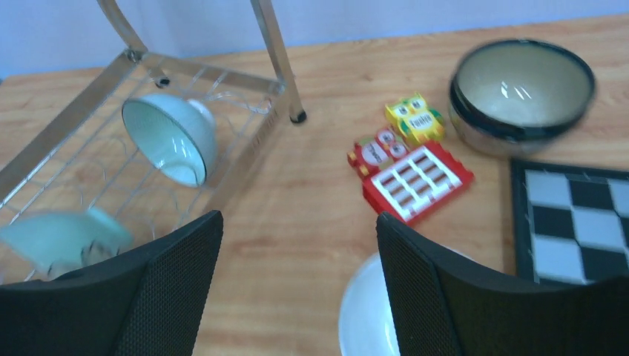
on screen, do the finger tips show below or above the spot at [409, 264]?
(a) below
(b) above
b
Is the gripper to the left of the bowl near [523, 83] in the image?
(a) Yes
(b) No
a
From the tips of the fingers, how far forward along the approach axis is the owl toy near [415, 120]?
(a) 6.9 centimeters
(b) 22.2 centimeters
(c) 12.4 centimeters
b
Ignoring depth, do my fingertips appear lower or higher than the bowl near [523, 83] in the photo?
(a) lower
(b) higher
a
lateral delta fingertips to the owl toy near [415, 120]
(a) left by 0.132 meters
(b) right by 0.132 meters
b
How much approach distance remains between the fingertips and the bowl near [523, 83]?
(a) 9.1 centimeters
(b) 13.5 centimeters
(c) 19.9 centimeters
c
